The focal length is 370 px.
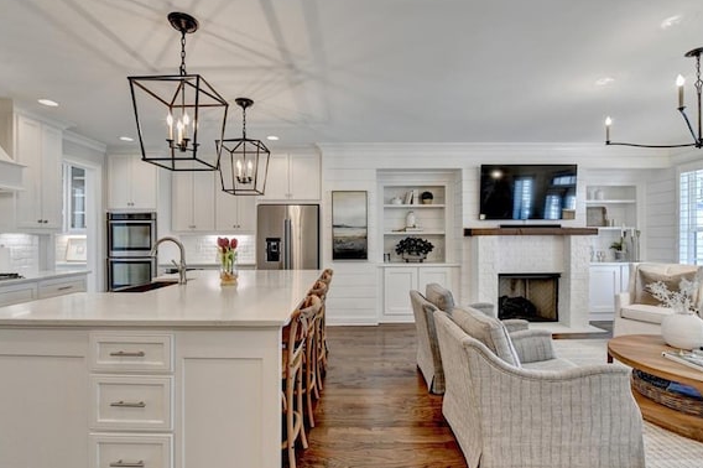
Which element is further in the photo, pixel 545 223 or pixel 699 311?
pixel 545 223

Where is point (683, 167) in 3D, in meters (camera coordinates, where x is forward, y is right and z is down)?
(5.34, 4.89, -0.97)

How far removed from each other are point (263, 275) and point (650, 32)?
12.2 ft

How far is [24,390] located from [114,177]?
479cm

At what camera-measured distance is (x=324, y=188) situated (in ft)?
18.5

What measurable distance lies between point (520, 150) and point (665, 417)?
3998 millimetres

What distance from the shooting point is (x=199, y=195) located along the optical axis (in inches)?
232

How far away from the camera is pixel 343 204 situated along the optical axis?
18.4 feet

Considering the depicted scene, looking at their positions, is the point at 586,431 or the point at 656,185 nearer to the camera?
the point at 586,431

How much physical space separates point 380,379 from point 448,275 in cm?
273

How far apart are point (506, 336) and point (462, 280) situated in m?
3.74

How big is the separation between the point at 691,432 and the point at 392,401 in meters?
1.95

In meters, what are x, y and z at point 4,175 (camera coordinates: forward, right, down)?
(3.68, -3.30, -0.55)

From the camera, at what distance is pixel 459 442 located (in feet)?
7.21

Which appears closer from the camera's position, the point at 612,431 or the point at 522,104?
the point at 612,431

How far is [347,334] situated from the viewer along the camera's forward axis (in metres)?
5.02

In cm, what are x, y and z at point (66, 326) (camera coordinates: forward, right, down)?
(178, -133, 43)

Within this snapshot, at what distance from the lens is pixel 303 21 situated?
243cm

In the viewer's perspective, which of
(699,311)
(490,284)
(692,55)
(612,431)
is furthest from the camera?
(490,284)

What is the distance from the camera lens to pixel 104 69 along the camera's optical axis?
3180mm

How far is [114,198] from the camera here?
5823 millimetres

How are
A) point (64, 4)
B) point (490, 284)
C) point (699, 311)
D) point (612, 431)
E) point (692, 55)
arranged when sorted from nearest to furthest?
point (612, 431)
point (64, 4)
point (692, 55)
point (699, 311)
point (490, 284)

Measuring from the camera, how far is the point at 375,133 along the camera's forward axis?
5.00 m
